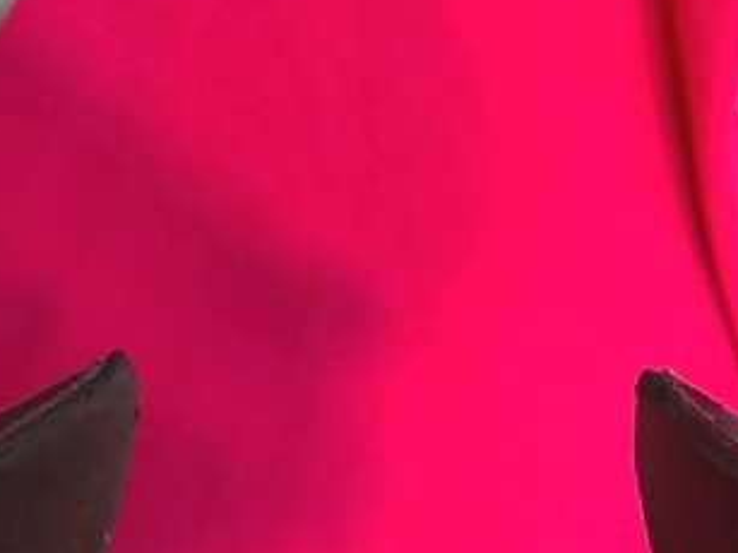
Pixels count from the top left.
I'm checking: pixel [616, 241] further than 20 inches from the camera?
no
Is distance camera to pixel [429, 215] smaller than 19 inches?
yes
How far from the camera would you say pixel [582, 549] is? Reply in plain English.
About 11.2 inches from the camera.
